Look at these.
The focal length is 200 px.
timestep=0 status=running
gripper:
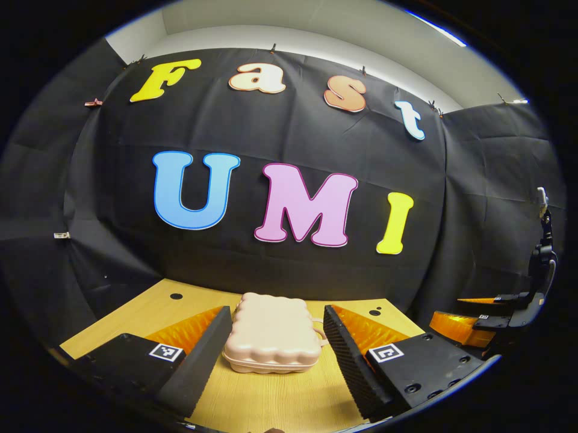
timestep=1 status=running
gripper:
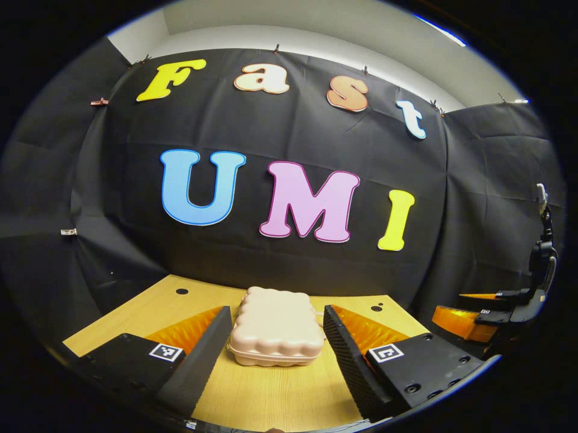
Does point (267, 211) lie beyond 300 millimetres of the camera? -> yes
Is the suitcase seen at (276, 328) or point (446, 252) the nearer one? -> the suitcase seen at (276, 328)
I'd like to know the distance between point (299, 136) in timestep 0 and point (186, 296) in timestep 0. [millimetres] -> 882 millimetres
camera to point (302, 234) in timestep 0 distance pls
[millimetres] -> 717 millimetres
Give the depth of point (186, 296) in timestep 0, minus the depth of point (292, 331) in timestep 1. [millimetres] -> 302 millimetres
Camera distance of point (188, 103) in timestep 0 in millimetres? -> 591 millimetres
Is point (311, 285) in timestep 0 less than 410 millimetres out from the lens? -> no
